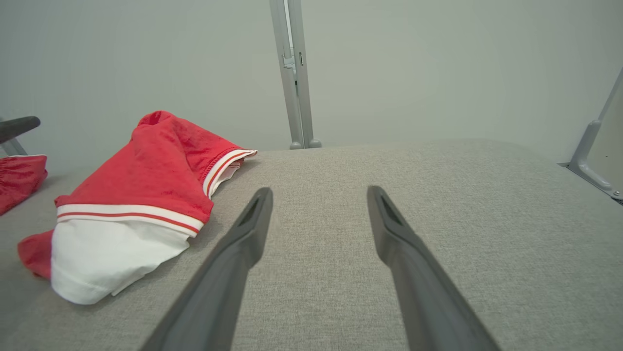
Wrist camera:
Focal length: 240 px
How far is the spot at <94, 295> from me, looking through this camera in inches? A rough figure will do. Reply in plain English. The photo places the spot at <94, 295> at a depth of 8 inches.
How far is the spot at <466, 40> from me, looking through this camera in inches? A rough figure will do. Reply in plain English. The photo places the spot at <466, 40> at a depth of 23 inches.
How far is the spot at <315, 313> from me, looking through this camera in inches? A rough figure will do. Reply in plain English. The photo places the spot at <315, 313> at a depth of 7 inches.
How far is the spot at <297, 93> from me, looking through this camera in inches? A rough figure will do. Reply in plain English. The photo places the spot at <297, 93> at a depth of 27 inches.
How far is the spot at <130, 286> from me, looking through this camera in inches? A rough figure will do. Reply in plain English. The photo places the spot at <130, 286> at a depth of 9 inches.
